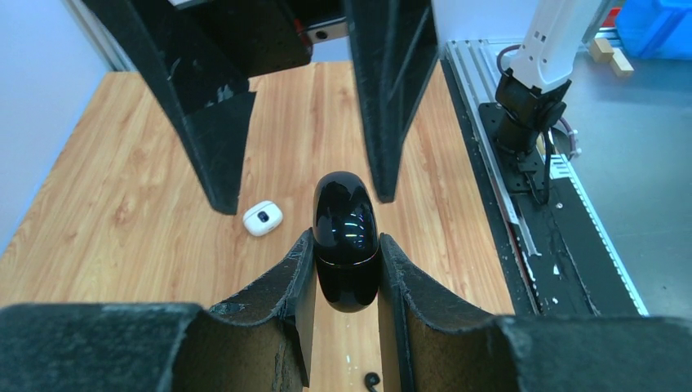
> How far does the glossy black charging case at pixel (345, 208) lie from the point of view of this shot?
12.4 cm
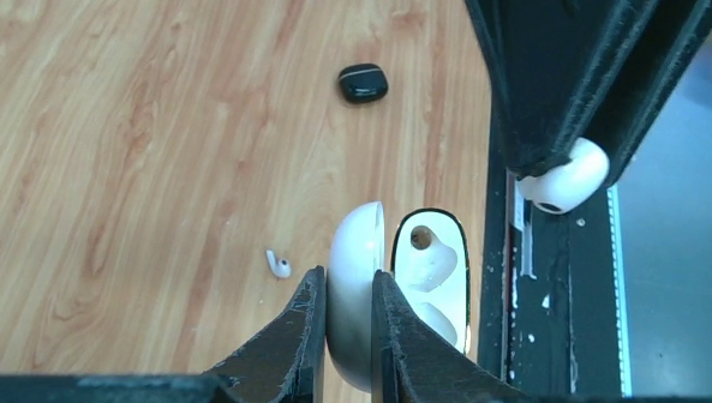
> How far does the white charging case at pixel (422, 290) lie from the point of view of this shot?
14.8 cm
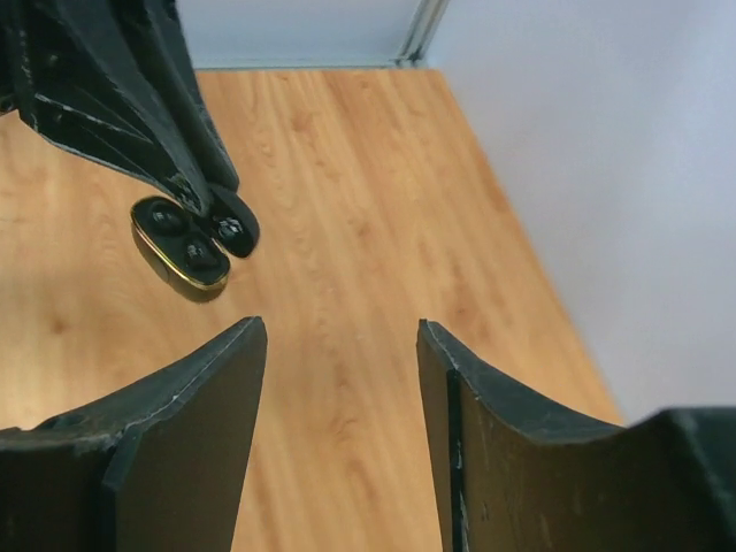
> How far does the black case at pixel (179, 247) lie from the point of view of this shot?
21.1 cm
